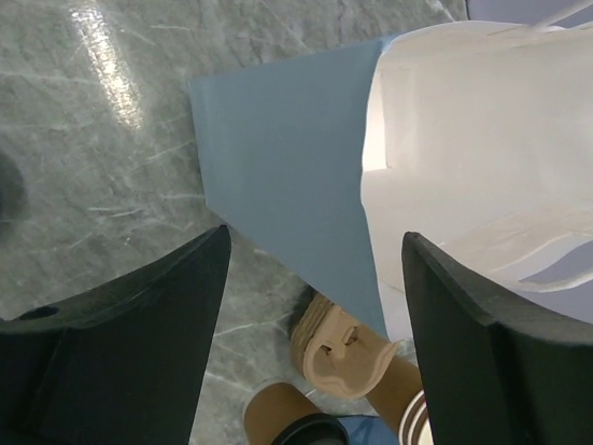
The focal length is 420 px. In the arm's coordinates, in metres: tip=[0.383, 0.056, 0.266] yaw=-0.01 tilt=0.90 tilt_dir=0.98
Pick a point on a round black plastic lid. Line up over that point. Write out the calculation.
Round black plastic lid: at (314, 429)
Where the gripper would land: (156, 165)
Gap right in the image ≈ 0.099 m
Gap up in the image ≈ -0.231 m
Image right, in the arm's axes = (cos(yaw), sin(yaw)) = (cos(-0.01), sin(-0.01)) = (1.000, -0.010)
Image up, in the arm's axes = (-sin(yaw), cos(yaw)) = (0.010, 1.000)
Move = gap right × image right + gap up × image up = 0.099 × (1.000, -0.010) + (-0.231) × (0.010, 1.000) = (0.097, -0.232) m
New position = tip + move = (0.383, 0.056) + (0.097, -0.232) = (0.480, -0.176) m
Length of the move = √(0.097² + (-0.232)²) = 0.251 m
Lined up already (within 0.02 m)? 0.251 ≥ 0.02, so no
